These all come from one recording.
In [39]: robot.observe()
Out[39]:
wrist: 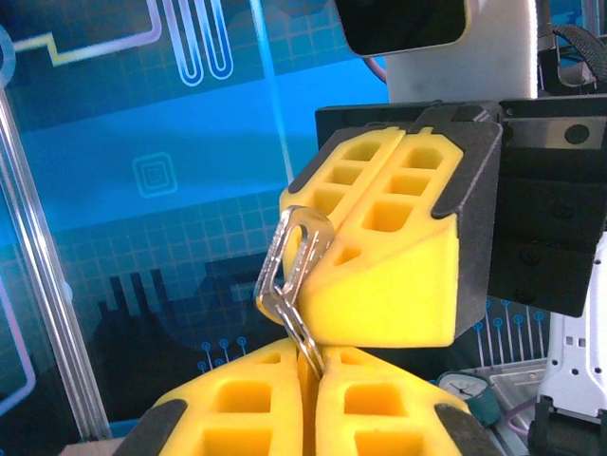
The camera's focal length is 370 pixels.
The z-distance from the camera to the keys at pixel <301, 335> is three inches.
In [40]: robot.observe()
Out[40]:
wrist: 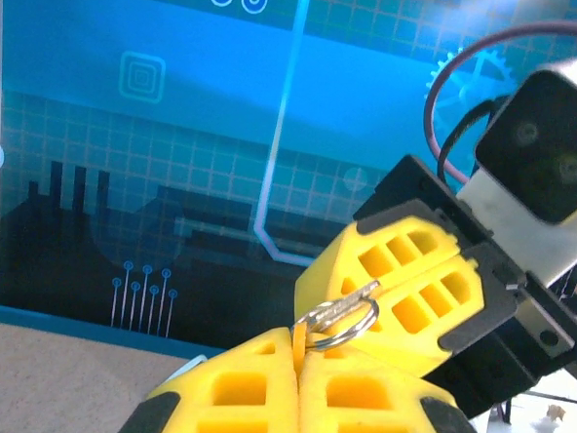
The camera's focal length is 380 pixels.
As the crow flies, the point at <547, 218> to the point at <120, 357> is twenty-seven inches.
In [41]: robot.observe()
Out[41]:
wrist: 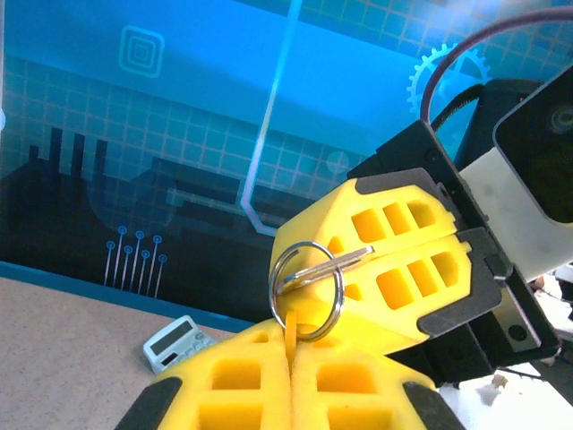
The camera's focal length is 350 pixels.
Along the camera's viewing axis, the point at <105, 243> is twenty-eight inches out.
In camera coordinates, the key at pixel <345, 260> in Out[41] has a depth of three inches.
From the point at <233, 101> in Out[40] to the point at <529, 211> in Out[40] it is twenty-three inches.
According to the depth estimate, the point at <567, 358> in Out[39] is fourteen inches from the camera.
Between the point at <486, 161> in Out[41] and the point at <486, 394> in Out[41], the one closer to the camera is the point at <486, 161> in Out[41].
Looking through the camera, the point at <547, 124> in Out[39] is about four inches away.
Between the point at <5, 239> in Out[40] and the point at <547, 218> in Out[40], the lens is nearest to the point at <547, 218> in Out[40].
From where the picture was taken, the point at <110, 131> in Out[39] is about twenty-six inches away.
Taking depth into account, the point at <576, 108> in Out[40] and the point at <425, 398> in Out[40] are four inches apart.
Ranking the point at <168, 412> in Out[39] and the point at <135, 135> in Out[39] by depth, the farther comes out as the point at <135, 135> in Out[39].
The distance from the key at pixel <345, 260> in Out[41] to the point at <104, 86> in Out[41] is twenty-seven inches.
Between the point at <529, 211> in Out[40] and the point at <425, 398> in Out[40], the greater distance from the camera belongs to the point at <529, 211> in Out[40].
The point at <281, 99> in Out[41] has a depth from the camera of twenty-five inches.
